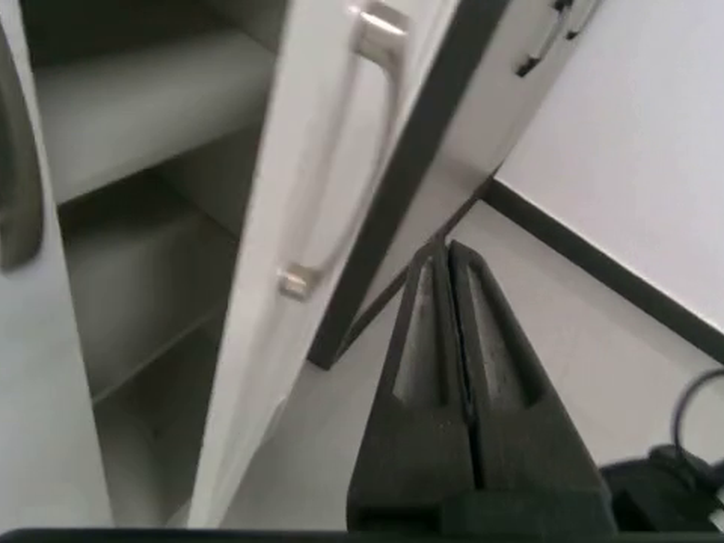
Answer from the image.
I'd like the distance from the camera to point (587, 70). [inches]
34.3 inches.

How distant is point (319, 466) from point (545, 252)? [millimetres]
704 millimetres.

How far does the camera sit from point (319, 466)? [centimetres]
70.1 centimetres.

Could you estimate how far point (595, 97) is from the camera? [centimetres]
88.7 centimetres.

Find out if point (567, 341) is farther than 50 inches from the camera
Nope.

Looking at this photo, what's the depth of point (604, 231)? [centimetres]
101.2 centimetres.

